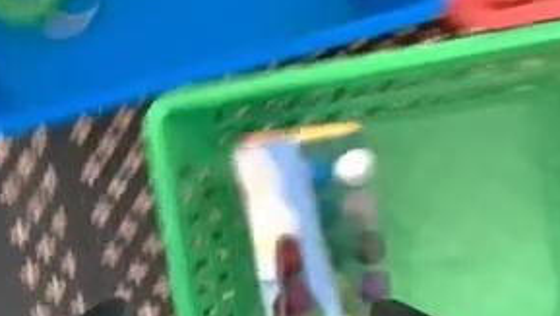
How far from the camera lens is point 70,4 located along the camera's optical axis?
8.91 inches

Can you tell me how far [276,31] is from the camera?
22.8 centimetres

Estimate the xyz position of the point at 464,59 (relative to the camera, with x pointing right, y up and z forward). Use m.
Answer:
(0.048, 0.026, 0.178)

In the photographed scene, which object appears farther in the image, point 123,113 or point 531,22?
point 123,113

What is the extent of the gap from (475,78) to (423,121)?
32 millimetres

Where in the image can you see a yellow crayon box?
(305, 315)

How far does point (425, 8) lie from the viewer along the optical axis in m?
0.177

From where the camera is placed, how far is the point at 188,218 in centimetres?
17.8

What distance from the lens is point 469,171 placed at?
22.9 cm

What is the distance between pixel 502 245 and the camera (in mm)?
228

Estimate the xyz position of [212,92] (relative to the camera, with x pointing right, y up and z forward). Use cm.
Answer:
(-1.9, 1.8, 17.2)

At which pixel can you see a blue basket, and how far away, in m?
[152, 2], 0.228 m

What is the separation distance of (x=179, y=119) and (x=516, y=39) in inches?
3.56

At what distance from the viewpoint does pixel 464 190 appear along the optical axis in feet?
0.748

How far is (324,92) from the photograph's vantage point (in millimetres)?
181

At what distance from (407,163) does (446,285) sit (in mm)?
45

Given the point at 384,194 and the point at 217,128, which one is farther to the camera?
the point at 384,194

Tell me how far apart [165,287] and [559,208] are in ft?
0.459
